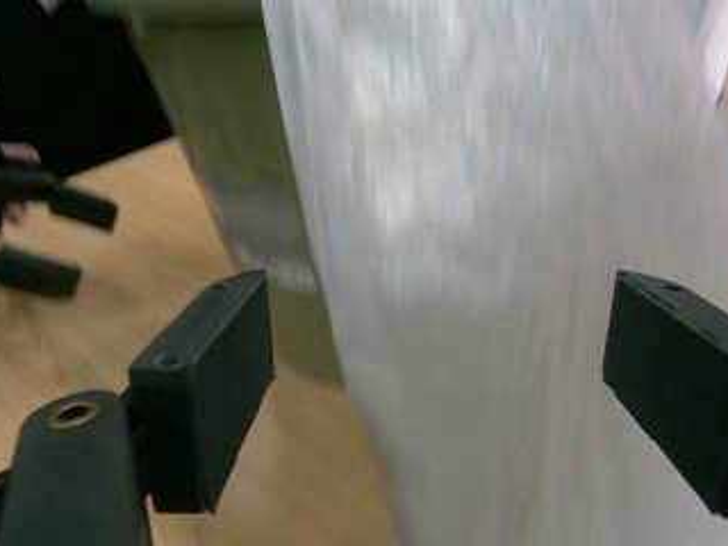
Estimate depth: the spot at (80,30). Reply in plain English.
From the viewpoint of this photo, the spot at (80,30) is 37.7 inches away.
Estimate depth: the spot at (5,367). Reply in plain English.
From the viewpoint of this photo, the spot at (5,367) is 12.5 inches away.
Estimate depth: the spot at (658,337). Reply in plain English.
From the viewpoint of this photo, the spot at (658,337) is 3.2 inches away.
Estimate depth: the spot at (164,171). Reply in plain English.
From the viewpoint of this photo, the spot at (164,171) is 21.4 inches away.
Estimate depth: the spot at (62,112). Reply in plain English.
From the viewpoint of this photo, the spot at (62,112) is 38.8 inches away.
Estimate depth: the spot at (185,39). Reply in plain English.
From the viewpoint of this photo, the spot at (185,39) is 6.6 inches away.
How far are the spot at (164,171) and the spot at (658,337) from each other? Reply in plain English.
Between the spot at (164,171) and the spot at (658,337), the distance is 21.5 inches.
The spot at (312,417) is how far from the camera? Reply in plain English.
The camera's distance to the spot at (312,417) comes out to 10.1 inches.
